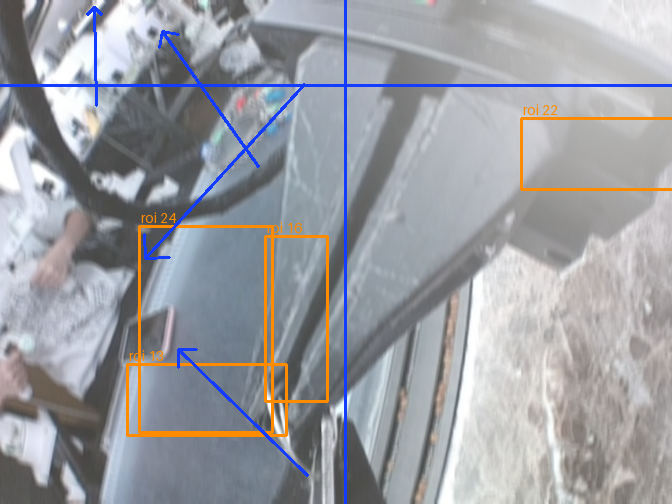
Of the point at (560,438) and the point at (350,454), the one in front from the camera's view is the point at (350,454).
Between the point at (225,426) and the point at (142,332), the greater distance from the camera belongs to the point at (142,332).
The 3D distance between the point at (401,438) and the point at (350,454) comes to 0.199 meters.
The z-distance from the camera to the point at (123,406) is 0.479 meters.
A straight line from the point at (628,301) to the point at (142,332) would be 0.603 meters long.
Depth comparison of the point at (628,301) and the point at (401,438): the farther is the point at (401,438).
